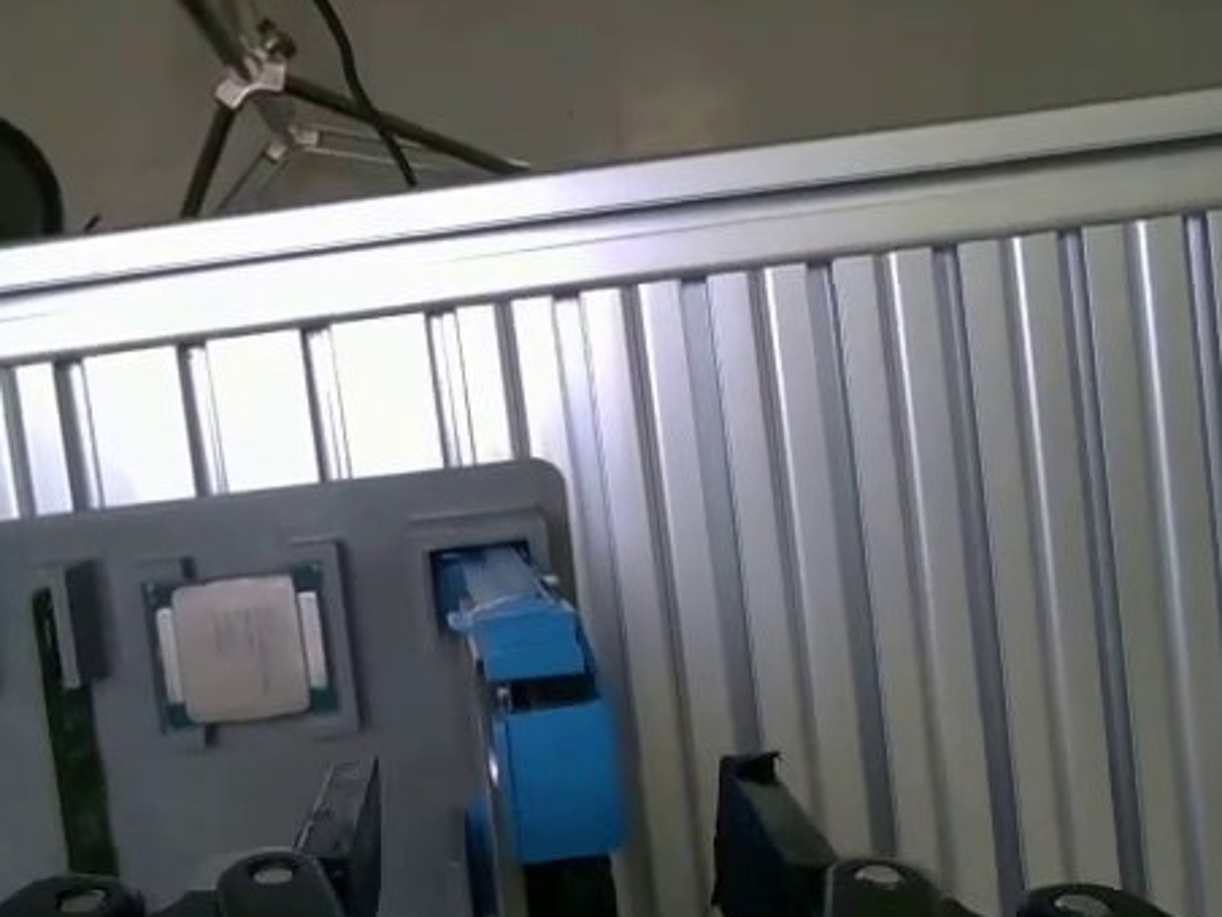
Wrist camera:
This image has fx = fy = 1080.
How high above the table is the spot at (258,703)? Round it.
2 cm
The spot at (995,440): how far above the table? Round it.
0 cm
